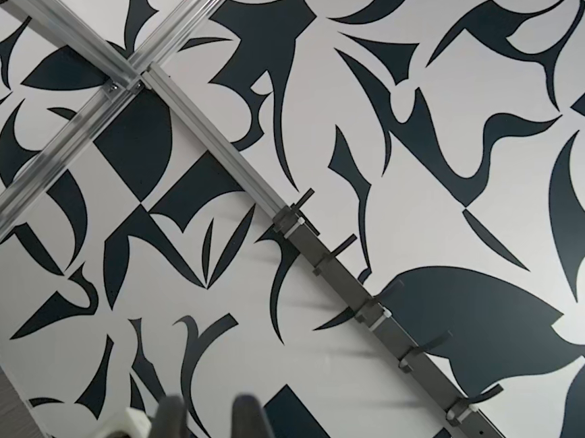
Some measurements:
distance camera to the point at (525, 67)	68.6 centimetres.
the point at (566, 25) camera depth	68.8 centimetres.
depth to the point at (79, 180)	69.6 centimetres.
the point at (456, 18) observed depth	69.1 centimetres.
